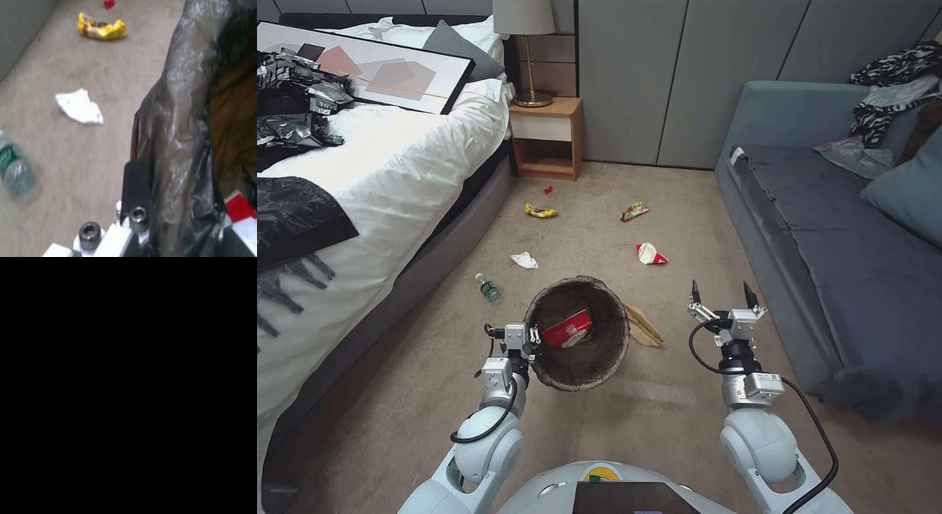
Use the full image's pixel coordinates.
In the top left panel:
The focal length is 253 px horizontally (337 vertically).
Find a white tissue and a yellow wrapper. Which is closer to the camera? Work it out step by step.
White tissue: at (80, 106), depth ≈ 65.2 cm
Yellow wrapper: at (101, 27), depth ≈ 89.5 cm
Depths: 65.2 < 89.5
Answer: white tissue
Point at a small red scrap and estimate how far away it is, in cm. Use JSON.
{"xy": [109, 3], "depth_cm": 110.5}
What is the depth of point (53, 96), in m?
0.711
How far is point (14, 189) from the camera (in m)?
0.456
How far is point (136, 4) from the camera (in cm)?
110.6
